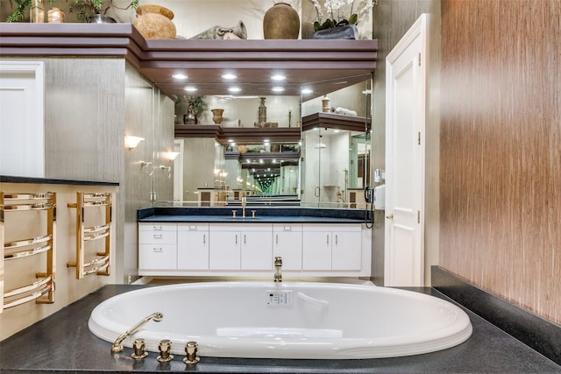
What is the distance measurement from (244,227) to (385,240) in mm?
1482

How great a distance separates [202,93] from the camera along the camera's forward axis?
177 inches

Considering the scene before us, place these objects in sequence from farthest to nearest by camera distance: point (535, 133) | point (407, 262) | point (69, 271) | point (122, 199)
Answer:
point (122, 199)
point (407, 262)
point (69, 271)
point (535, 133)

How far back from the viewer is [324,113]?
432cm

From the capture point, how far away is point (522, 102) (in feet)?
4.22

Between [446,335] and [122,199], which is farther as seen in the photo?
[122,199]

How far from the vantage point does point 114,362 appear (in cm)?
112

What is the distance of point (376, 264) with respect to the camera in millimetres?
3678

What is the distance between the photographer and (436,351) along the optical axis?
1222mm

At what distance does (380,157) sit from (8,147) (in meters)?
3.70

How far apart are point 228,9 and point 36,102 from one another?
238 centimetres

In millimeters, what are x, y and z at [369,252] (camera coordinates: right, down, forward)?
(956, 706, 3908)

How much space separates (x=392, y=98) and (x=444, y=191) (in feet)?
4.72

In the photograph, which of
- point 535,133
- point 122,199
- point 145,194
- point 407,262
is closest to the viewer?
point 535,133

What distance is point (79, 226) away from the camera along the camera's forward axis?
1.76 meters

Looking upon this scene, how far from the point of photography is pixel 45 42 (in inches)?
135

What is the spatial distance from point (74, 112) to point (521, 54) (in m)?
3.58

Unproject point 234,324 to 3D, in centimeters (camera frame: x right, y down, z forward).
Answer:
(-26, 77, 204)

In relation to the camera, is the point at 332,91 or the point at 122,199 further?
the point at 332,91

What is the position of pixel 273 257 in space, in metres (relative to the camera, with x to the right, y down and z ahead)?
(-0.08, 0.75, 3.91)

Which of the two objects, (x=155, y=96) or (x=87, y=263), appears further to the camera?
(x=155, y=96)

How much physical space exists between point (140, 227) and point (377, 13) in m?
3.35

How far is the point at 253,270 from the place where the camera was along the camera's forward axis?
390 cm
